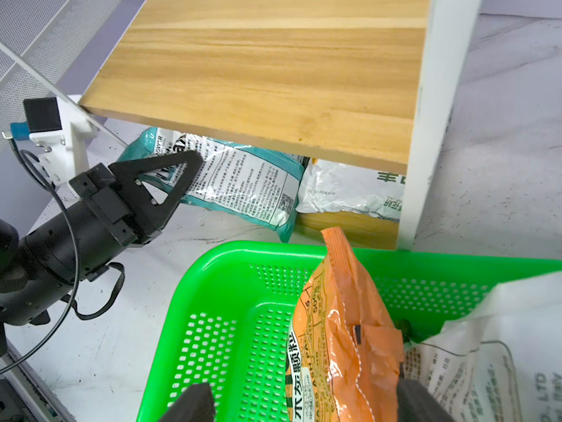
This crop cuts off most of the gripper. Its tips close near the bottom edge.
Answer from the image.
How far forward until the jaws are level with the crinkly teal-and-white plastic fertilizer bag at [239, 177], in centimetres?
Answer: 24.0 cm
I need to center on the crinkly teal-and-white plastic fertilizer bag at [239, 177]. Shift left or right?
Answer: left
